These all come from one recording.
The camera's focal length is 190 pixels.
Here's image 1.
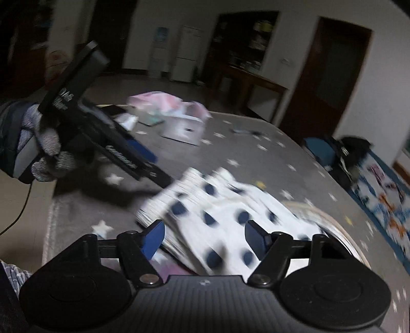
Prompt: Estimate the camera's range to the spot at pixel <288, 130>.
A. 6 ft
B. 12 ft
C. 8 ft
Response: C.

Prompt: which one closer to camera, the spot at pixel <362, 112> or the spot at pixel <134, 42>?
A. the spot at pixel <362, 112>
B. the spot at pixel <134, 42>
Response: A.

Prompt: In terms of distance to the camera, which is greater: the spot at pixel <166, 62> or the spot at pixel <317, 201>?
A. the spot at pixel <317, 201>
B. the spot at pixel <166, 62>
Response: B.

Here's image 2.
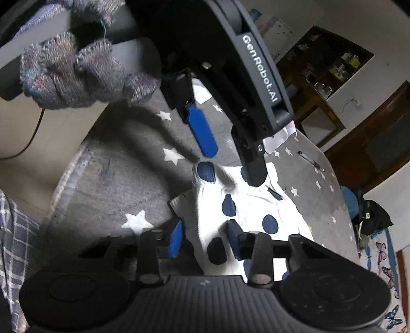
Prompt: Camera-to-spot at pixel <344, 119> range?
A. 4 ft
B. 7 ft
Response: B.

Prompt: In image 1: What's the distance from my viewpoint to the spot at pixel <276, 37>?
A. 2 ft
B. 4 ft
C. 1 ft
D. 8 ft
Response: D.

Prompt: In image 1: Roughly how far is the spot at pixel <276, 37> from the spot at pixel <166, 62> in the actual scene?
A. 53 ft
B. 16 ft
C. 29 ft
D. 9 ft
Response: D.

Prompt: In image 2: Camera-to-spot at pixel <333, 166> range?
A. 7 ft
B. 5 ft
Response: A.

